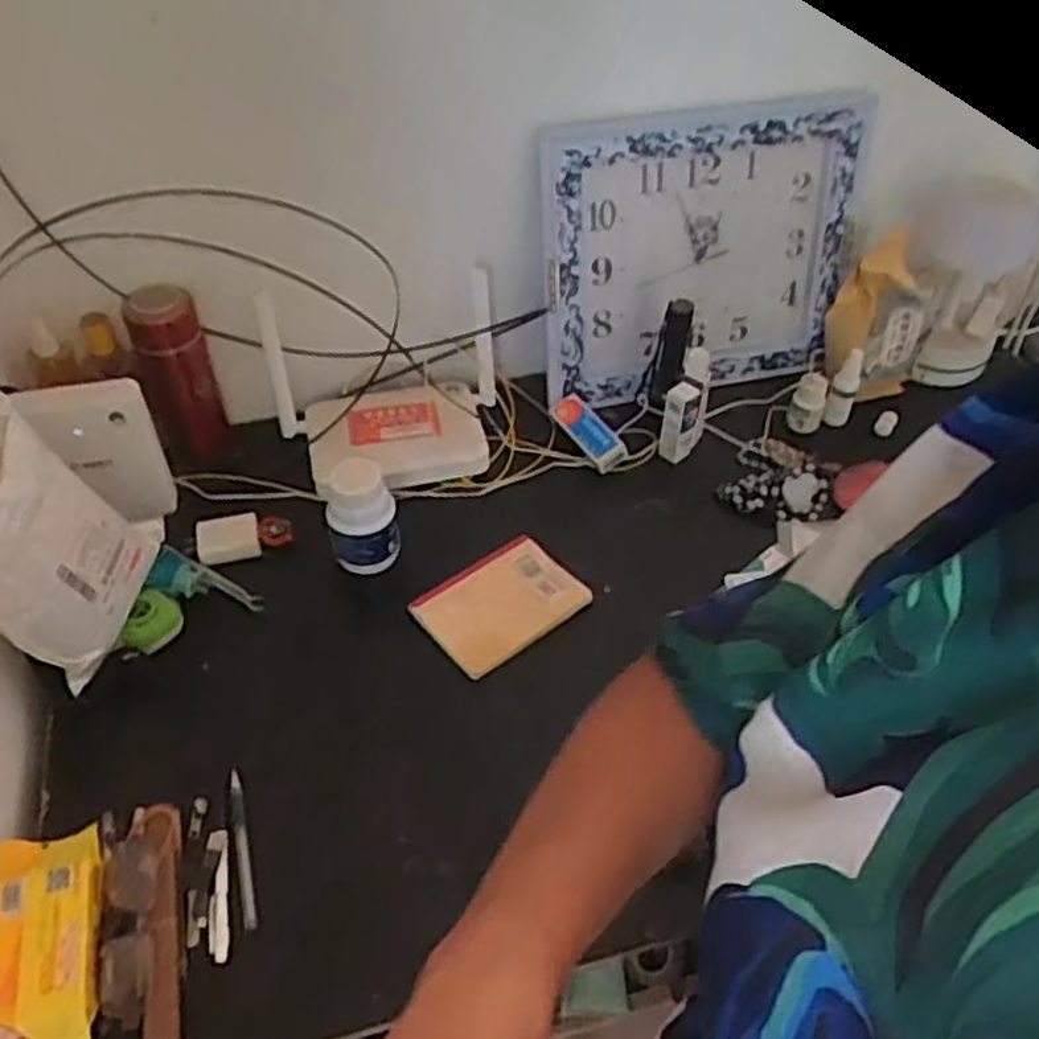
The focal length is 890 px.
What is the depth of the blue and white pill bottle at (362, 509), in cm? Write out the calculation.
Edges: (352, 457), (370, 576)
True size across the line of sight ≈ 11.7 cm
Size in the image = sqrt((370 - 352)^2 + (576 - 457)^2) = 120 px
Depth = focal length * true size / size in the image = 890 * 11.7 / 120 = 86.8 cm
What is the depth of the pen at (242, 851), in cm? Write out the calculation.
Edges: (233, 769), (252, 931)
True size across the line of sight ≈ 12.8 cm
Size in the image = sqrt((252 - 233)^2 + (931 - 769)^2) = 163 px
Depth = focal length * true size / size in the image = 890 * 12.8 / 163 = 69.9 cm
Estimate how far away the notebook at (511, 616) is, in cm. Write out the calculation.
Edges: (438, 646), (561, 565)
True size across the line of sight ≈ 14.4 cm
Size in the image = sqrt((561 - 438)^2 + (646 - 565)^2) = 147 px
Depth = focal length * true size / size in the image = 890 * 14.4 / 147 = 87.2 cm
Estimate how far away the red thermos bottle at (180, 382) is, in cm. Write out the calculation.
Edges: (152, 284), (202, 461)
True size across the line of sight ≈ 19.6 cm
Size in the image = sqrt((202 - 152)^2 + (461 - 284)^2) = 184 px
Depth = focal length * true size / size in the image = 890 * 19.6 / 184 = 94.8 cm
